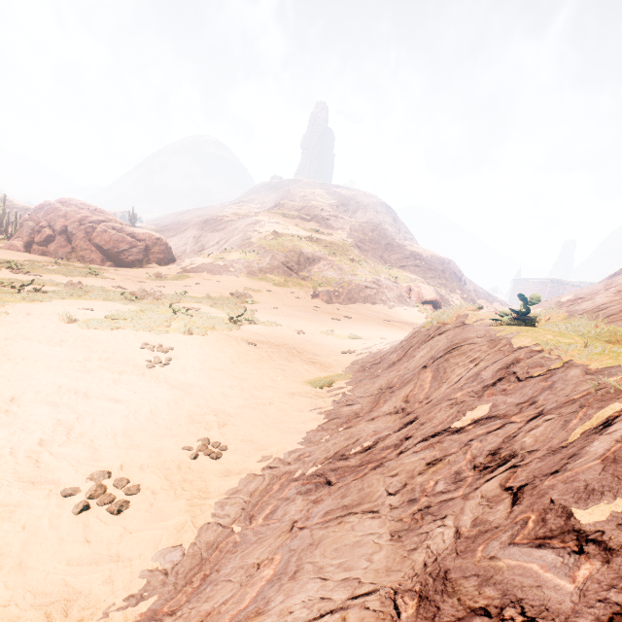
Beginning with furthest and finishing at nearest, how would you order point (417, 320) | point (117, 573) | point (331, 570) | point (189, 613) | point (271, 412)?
point (417, 320) > point (271, 412) > point (117, 573) > point (189, 613) > point (331, 570)

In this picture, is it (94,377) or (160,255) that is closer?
(94,377)

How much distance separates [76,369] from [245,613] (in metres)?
6.23

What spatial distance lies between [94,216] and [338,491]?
30.2 metres

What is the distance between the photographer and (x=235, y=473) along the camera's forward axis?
366 cm

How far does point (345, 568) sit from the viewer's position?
159 centimetres

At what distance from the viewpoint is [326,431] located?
4.25 m

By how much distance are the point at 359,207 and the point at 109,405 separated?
2692 inches

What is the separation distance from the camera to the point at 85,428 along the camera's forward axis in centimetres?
433

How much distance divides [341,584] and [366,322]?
19802mm

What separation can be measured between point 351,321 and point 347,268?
14806mm

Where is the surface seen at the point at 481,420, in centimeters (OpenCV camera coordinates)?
(135, 87, 246)

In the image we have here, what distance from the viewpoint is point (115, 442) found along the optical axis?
414 cm

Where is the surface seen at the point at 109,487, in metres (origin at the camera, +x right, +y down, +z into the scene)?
(-2.18, 1.90, 3.36)

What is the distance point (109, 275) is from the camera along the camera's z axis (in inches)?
776

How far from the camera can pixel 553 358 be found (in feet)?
9.51

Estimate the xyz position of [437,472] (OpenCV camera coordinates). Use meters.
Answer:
(0.84, 1.07, 2.05)

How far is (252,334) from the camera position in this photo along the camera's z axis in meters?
11.5

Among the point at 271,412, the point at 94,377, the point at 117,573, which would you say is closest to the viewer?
the point at 117,573

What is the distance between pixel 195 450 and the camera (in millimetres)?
4109

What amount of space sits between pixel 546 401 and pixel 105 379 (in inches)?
263

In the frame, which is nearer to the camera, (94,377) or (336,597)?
(336,597)

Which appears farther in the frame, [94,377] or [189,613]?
[94,377]
